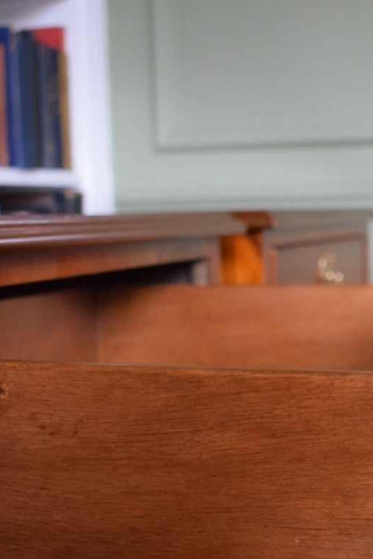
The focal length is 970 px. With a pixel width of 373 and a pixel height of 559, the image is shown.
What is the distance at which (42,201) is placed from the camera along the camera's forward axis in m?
1.69

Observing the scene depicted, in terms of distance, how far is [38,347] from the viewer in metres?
0.98

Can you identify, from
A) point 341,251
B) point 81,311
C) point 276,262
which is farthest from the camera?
point 341,251

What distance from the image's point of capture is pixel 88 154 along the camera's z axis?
2.03m

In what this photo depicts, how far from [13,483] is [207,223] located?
586mm

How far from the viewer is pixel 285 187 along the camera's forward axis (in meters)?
1.97

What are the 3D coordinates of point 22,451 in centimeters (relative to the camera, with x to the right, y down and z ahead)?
(-8, 9, 48)

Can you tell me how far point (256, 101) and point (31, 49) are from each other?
0.46 meters

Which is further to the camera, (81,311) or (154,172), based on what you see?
(154,172)

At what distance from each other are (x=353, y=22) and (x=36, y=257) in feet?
4.51

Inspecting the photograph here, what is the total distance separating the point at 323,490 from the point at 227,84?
64.5 inches

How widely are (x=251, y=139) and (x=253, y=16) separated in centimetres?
24

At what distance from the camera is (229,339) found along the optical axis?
3.04 feet

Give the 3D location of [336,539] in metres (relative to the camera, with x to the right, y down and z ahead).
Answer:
(0.07, 0.12, 0.43)

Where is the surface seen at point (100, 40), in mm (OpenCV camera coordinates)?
(-177, -493, 2047)

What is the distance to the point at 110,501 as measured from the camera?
0.47 metres

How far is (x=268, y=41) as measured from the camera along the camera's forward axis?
1.96 metres

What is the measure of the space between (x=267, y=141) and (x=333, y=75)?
0.18m

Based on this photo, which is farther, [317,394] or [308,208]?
[308,208]

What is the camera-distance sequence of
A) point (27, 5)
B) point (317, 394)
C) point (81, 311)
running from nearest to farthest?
point (317, 394)
point (81, 311)
point (27, 5)

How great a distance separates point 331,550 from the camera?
0.43m

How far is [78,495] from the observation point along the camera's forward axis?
1.55 ft
